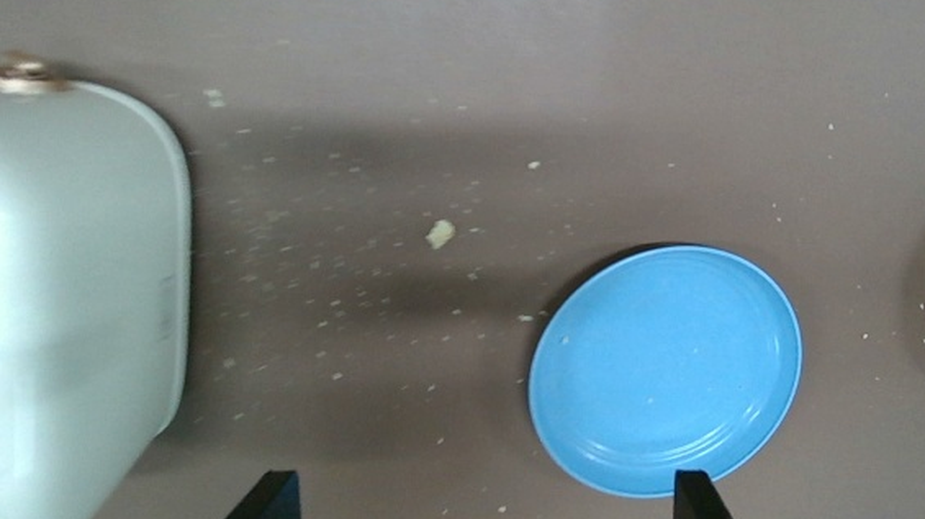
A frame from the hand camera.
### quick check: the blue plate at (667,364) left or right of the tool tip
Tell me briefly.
From what I can see, right.

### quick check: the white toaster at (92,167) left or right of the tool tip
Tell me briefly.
From what I can see, left.

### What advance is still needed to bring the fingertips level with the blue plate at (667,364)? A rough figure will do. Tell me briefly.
Close to 30 cm.

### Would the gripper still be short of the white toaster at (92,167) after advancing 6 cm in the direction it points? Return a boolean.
True

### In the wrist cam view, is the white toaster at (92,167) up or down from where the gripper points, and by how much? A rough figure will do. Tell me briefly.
Target offset 9 cm up.

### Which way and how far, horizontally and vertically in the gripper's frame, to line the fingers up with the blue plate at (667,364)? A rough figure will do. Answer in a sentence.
Shift 11 cm right and 5 cm down.

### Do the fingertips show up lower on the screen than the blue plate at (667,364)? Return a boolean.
True.

